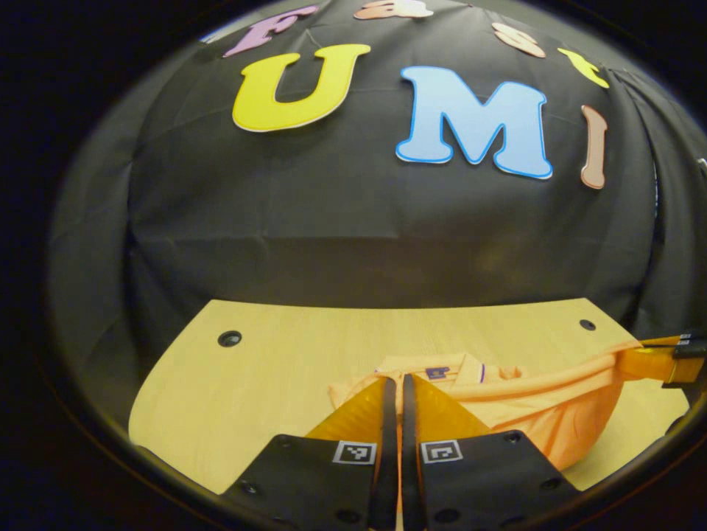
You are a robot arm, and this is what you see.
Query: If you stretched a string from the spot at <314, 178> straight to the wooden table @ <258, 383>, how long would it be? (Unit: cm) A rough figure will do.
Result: 45 cm
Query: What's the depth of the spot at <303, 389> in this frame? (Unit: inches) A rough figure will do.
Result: 13 in
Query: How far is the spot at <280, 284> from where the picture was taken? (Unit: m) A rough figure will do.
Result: 0.56 m
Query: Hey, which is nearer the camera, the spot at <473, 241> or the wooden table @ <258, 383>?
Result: The wooden table @ <258, 383>
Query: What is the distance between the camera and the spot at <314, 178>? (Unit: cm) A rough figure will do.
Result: 46 cm
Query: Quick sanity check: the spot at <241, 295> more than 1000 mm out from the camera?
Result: No
